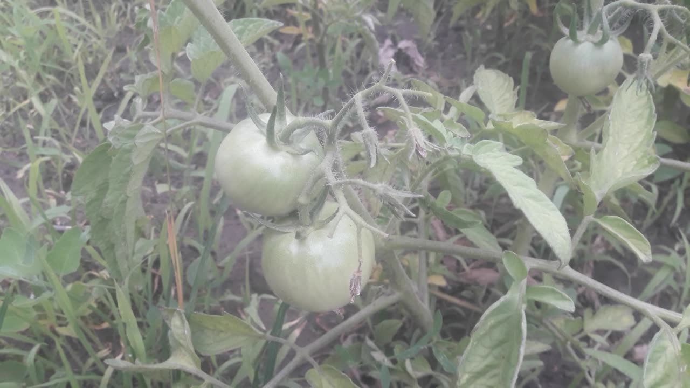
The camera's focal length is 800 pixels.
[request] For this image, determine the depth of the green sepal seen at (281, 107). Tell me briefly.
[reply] The range from the camera to the green sepal seen at (281, 107) is 40.1 centimeters.
